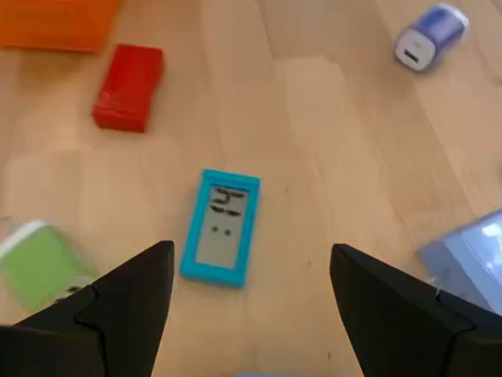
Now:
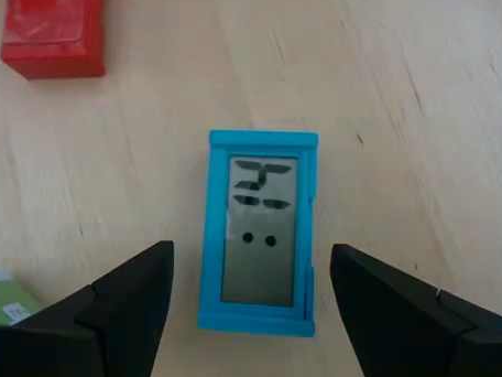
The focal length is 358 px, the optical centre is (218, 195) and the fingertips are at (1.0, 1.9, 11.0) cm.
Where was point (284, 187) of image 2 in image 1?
[239, 205]
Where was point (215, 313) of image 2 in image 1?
[190, 268]
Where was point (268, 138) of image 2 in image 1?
[234, 177]
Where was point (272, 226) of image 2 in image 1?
[229, 225]
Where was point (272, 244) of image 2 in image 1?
[228, 234]
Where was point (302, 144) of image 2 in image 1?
[252, 183]
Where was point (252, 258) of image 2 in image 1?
[215, 240]
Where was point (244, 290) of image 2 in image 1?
[208, 257]
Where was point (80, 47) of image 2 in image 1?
[137, 115]
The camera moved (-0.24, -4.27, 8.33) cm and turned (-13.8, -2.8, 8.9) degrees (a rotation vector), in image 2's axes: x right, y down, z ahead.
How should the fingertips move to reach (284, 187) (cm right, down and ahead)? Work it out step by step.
Match in image 1: (239, 205)
Lens distortion: small
Without the rotation = (239, 205) rotated by (13.8, 2.8, -8.9) degrees = (252, 113)
Disparity in y = 113 − 187 = -74 px
Pixels from centre = 113 − 195 = -82 px
Depth = (focal length × move down − pixels from centre × move ahead) / disparity = (358 × (-4.27) − (-82) × 8.33) / (-74) = (-1528.66 − (-683.06)) / (-74) = -845.6 / (-74) = 11.4 cm
Right of the camera = (x − centre x) × depth / focal length = (284 − 218) × 11.4 / 358 = 2.1 cm
Down from the camera = (y − centre y) × depth / focal length = (187 − 195) × 11.4 / 358 = -0.3 cm
Offset = (right, down, depth) − fingertips = (2.1, -0.3, 11.4) − (1.0, 1.9, 11.0) = (1.1, -2.2, 0.4) cm
Between the fingers? no
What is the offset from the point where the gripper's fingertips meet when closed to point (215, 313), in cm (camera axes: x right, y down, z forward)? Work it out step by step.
Match in image 1: (190, 268)
Lens distortion: small
Without the rotation = (190, 268) rotated by (13.8, 2.8, -8.9) degrees = (213, 183)
Disparity in y = 183 − 313 = -130 px
Pixels from centre = 183 − 195 = -12 px
Depth = (focal length × move down − pixels from centre × move ahead) / disparity = (358 × (-4.27) − (-12) × 8.33) / (-130) = (-1528.66 − (-99.96)) / (-130) = -1428.7 / (-130) = 11.0 cm
Right of the camera = (x − centre x) × depth / focal length = (215 − 218) × 11.0 / 358 = -0.1 cm
Down from the camera = (y − centre y) × depth / focal length = (313 − 195) × 11.0 / 358 = 3.6 cm
Offset = (right, down, depth) − fingertips = (-0.1, 3.6, 11.0) − (1.0, 1.9, 11.0) = (-1.1, 1.7, 0.0) cm
Between the fingers? maybe
